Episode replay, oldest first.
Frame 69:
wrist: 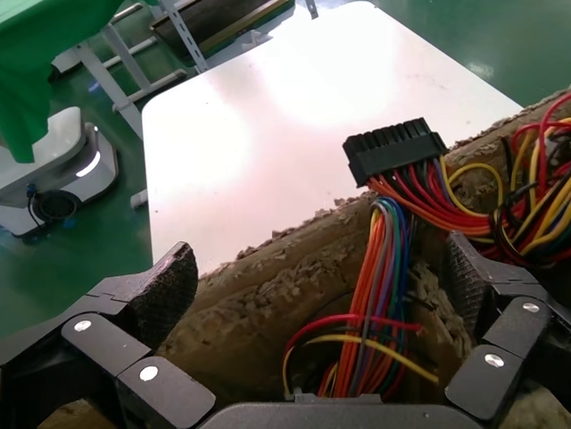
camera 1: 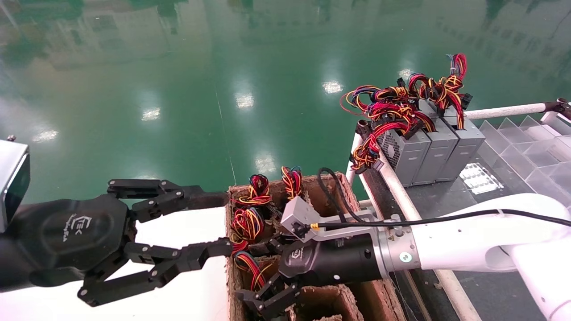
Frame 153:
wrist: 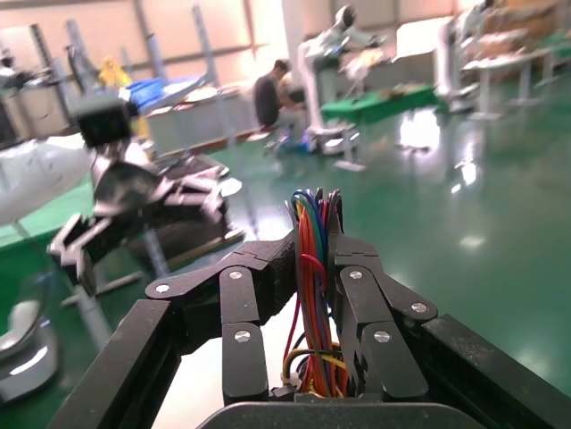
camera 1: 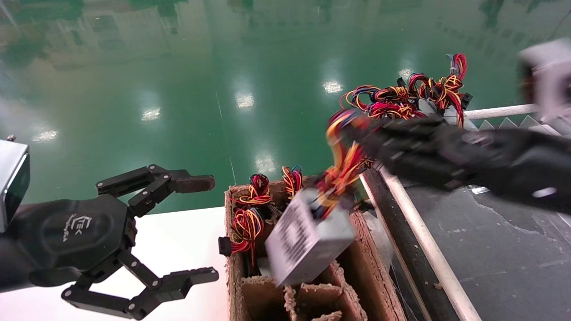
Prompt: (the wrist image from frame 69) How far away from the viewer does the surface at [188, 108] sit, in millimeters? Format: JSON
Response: {"value_mm": 849}

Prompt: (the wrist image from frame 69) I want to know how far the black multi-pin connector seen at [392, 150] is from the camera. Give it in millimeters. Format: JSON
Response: {"value_mm": 163}

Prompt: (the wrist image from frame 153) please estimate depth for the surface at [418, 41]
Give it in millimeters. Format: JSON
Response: {"value_mm": 6138}

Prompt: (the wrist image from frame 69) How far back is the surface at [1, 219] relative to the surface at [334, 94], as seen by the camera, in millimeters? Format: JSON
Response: {"value_mm": 1058}

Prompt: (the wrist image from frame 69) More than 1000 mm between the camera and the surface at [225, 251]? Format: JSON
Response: {"value": false}

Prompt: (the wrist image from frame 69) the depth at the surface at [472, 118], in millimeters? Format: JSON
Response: {"value_mm": 557}

